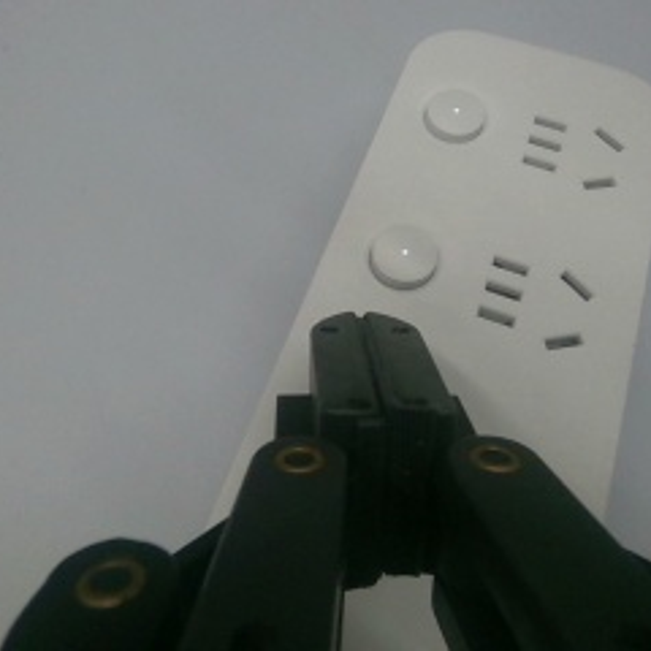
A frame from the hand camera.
Set the gripper width for the round button at (405, 250): how wide is it? Tell me briefly.
Answer: About 1.5 centimetres, judging by the image.
i need the depth for the power strip
Tell me briefly.
Answer: The power strip sits about 13.1 centimetres away.
